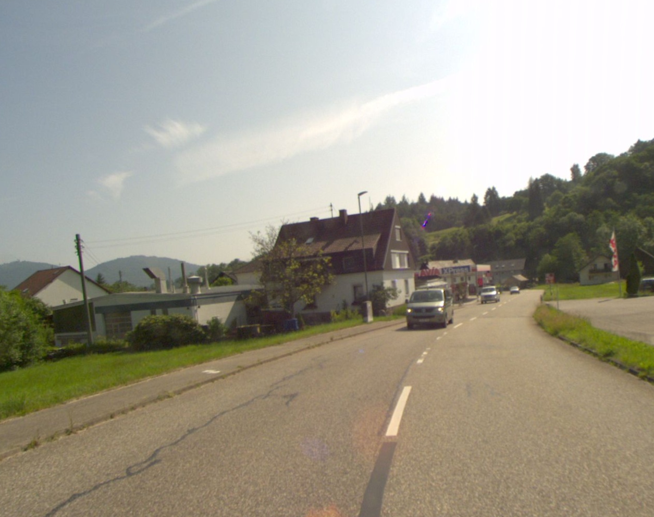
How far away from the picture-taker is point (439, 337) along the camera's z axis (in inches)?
694

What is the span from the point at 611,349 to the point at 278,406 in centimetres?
794

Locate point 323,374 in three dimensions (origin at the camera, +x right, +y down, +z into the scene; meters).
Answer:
(0.00, 2.65, 10.66)

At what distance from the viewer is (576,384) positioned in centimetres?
774

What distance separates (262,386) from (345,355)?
191 inches

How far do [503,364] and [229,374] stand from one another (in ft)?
21.0

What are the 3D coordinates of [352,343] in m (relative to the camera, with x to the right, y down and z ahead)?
(1.08, 3.22, 17.68)

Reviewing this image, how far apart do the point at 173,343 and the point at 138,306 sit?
35.1ft

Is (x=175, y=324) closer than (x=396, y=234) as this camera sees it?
Yes

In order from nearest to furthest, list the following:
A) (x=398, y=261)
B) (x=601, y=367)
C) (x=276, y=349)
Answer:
(x=601, y=367), (x=276, y=349), (x=398, y=261)

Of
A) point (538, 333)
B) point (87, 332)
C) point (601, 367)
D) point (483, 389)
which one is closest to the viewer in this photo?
point (483, 389)

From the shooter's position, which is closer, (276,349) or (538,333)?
(276,349)

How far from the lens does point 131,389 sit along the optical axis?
10055 millimetres

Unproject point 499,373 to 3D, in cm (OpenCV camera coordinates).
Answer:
(365, 238, 934)

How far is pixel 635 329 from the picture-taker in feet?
52.1

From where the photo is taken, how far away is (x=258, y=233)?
3964 cm

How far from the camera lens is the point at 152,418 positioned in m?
7.58

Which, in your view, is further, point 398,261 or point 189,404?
point 398,261

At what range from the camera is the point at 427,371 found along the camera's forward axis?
33.4 feet

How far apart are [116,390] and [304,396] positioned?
383cm

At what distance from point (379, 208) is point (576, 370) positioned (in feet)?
127

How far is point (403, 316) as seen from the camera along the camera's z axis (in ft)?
109

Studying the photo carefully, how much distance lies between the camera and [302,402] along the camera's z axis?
314 inches
